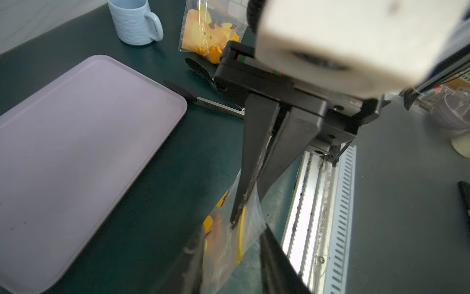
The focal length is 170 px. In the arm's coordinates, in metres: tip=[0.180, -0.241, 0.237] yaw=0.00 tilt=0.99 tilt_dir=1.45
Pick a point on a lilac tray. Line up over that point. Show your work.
Lilac tray: pixel (82, 136)
Where the gripper would land: (210, 238)
Offset right in the image ≈ -0.260 m
Offset up in the image ≈ 0.165 m
Image right, in the arm's axes = (cos(yaw), sin(yaw)) = (cos(0.00), sin(0.00)) = (1.000, 0.000)
Image up, in the arm's axes = (-sin(yaw), cos(yaw)) = (0.000, 1.000)
Move = offset right · image right + offset up · image up = -0.260 · (1.000, 0.000) + 0.165 · (0.000, 1.000) = (-0.260, 0.165) m
Target = tip + move = (0.180, -0.241) + (-0.260, 0.165) = (-0.080, -0.076) m
Distance to move = √((-0.260)² + 0.165²) = 0.308 m
Already lined up (within 0.02 m)? 0.308 ≥ 0.02, so no
